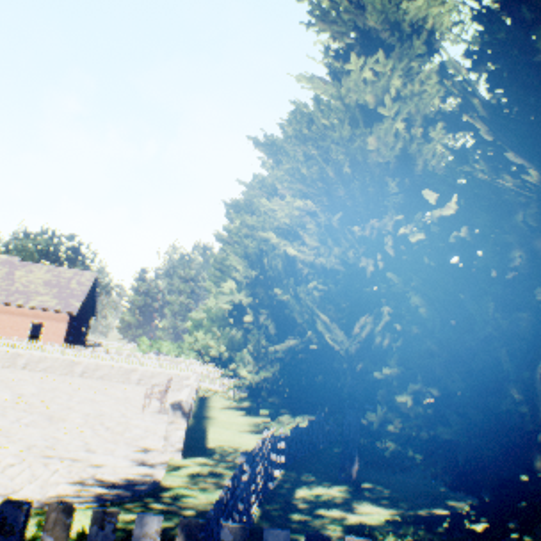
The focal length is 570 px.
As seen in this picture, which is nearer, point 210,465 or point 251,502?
point 251,502

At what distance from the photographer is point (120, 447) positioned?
12123 millimetres

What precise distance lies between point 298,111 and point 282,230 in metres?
3.89

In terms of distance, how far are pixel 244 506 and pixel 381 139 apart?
7230 millimetres

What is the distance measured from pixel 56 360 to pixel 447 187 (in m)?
24.8

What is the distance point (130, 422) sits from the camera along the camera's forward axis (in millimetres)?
15594

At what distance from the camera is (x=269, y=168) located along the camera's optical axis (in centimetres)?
2412

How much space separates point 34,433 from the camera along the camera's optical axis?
40.6 ft

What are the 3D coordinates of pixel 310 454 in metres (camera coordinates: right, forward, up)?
(1.02, 14.90, -4.43)

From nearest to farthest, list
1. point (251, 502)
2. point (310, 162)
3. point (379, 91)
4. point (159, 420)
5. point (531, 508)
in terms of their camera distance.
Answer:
point (531, 508), point (251, 502), point (379, 91), point (310, 162), point (159, 420)

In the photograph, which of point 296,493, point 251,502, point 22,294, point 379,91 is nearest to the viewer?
point 251,502

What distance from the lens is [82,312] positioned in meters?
59.6

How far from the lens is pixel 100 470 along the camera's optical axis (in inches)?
393

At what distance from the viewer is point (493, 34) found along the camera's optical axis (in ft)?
18.4

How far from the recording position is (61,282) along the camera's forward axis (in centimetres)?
5791

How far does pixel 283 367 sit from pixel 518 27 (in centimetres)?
772

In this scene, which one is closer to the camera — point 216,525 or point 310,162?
point 216,525

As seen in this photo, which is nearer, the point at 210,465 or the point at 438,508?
the point at 438,508

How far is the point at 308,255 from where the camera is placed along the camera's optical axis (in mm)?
12278

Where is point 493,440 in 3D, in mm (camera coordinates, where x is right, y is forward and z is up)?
(1818, 4814, -1336)

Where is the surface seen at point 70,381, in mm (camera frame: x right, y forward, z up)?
(-8067, 24220, -4306)

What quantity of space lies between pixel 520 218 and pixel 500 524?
2.67m

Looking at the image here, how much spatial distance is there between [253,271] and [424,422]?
24.8 ft
